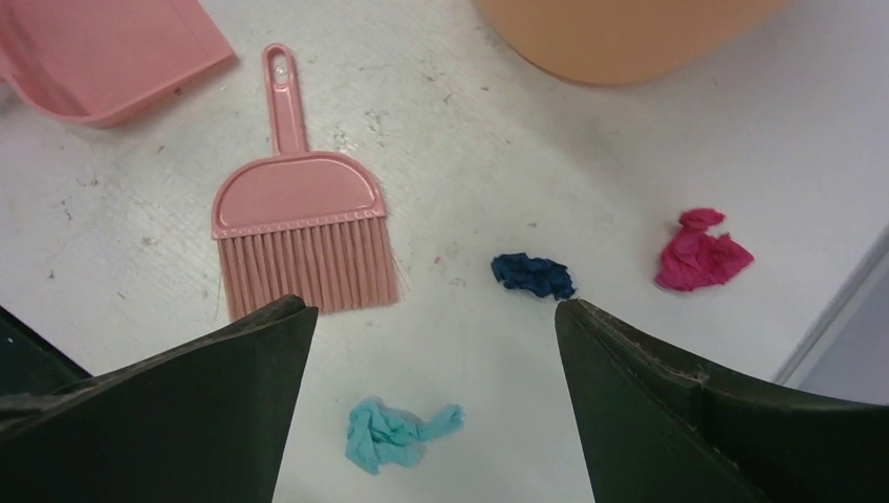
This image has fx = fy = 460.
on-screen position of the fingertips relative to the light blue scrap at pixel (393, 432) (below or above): above
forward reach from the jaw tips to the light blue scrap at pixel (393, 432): 26 millimeters
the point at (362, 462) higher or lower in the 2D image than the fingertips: lower
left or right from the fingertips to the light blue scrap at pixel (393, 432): left
